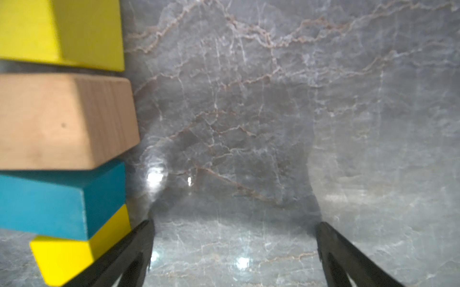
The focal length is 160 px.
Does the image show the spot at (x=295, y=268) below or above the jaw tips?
below

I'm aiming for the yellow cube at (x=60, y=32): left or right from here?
left

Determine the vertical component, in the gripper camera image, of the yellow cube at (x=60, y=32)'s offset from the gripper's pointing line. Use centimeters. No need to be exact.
up 9

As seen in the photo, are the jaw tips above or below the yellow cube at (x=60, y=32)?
below

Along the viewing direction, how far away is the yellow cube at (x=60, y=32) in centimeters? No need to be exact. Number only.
4

